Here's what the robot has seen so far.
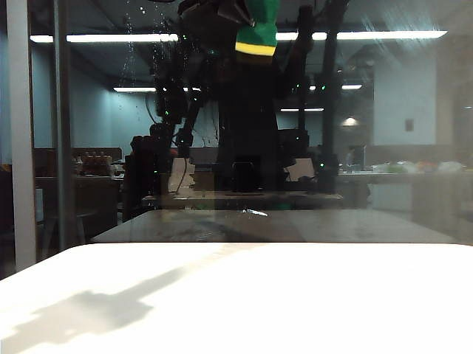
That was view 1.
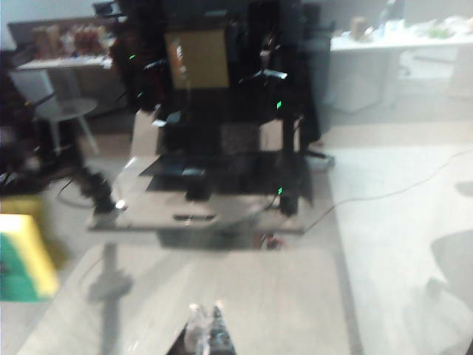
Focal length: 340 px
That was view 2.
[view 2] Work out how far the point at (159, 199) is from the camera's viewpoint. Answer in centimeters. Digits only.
118.3
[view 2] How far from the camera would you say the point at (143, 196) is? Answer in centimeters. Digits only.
120.3
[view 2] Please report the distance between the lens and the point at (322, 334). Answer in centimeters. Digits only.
74.0
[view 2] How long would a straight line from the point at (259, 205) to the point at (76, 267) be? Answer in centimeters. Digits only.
57.7
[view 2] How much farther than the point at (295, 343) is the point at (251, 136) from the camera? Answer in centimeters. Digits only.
68.6
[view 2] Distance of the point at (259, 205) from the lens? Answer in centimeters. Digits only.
111.6
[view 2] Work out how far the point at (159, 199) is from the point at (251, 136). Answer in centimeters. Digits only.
47.1
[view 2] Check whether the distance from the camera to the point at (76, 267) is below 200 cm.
Yes
